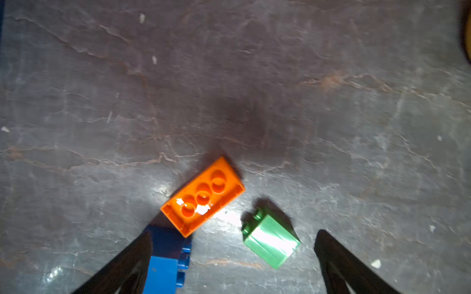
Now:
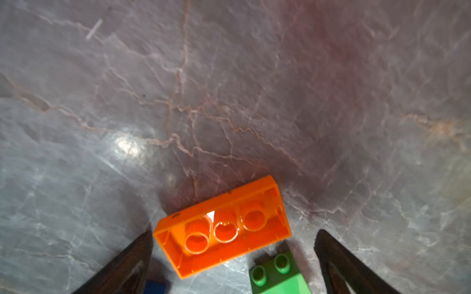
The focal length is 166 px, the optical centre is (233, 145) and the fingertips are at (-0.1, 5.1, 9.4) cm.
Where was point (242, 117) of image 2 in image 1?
[194, 128]
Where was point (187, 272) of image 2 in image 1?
[187, 231]
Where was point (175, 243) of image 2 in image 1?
[176, 214]
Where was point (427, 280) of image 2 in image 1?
[404, 198]
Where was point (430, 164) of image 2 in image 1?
[339, 106]
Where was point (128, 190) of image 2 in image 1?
[147, 194]
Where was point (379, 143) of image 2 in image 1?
[289, 108]
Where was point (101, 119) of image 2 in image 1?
[123, 159]
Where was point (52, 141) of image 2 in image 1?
[104, 180]
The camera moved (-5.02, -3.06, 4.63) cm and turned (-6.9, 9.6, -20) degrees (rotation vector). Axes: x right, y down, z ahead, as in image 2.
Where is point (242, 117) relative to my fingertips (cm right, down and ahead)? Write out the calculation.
Match in image 1: (194, 128)
Lens distortion: small
With the camera's turn undone = (194, 128) rotated by (6.9, -9.6, 20) degrees = (175, 88)
Shift in x = 175 - 242 = -67 px
Pixels from centre = 175 - 233 = -58 px
Depth = (focal length · move right - pixels from centre · move ahead) / shift = (166 · (-5.02) - (-58) · 4.63) / (-67) = (-833.32 - (-268.54)) / (-67) = -564.78 / (-67) = 8.4 cm
Right of the camera = (x - centre x) · depth / focal length = (242 - 233) · 8.4 / 166 = 0.5 cm
Down from the camera = (y - centre y) · depth / focal length = (117 - 145) · 8.4 / 166 = -1.4 cm
Offset = (right, down, depth) - fingertips = (0.5, -1.4, 8.4) - (-0.1, 5.1, 9.4) = (0.6, -6.5, -1.0) cm
Is that point where the fingertips would close? no
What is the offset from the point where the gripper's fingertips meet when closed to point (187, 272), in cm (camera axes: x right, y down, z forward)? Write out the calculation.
Match in image 1: (187, 231)
Lens distortion: small
With the camera's turn undone = (187, 231) rotated by (6.9, -9.6, 20) degrees = (134, 187)
Shift in y = 187 - 272 = -85 px
Pixels from centre = 187 - 145 = 42 px
Depth = (focal length · move down - pixels from centre · move ahead) / shift = (166 · (-3.06) - 42 · 4.63) / (-85) = (-507.96 - 194.46) / (-85) = -702.42 / (-85) = 8.3 cm
Right of the camera ≈ -2.3 cm
Down from the camera ≈ 5.9 cm
Offset = (right, down, depth) - fingertips = (-2.3, 5.9, 8.3) - (-0.1, 5.1, 9.4) = (-2.2, 0.8, -1.1) cm
Is that point where the fingertips would close? maybe
